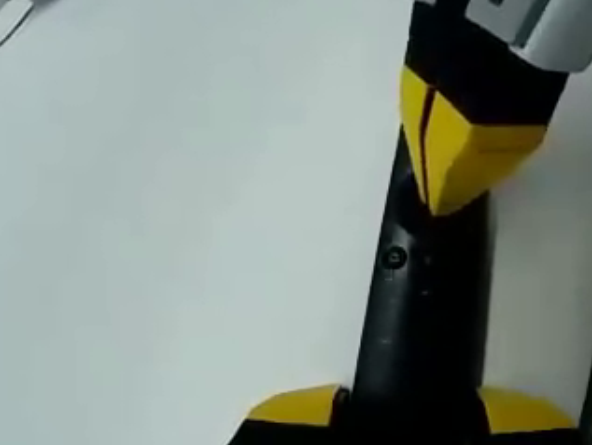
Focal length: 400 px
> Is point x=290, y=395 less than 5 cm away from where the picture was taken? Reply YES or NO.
NO
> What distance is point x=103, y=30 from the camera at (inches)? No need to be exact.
13 in
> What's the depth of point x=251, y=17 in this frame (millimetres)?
255 mm
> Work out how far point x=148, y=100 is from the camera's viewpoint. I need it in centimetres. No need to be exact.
24 cm
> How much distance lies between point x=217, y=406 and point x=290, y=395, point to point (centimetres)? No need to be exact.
5 cm
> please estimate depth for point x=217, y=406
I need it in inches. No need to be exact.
6 in
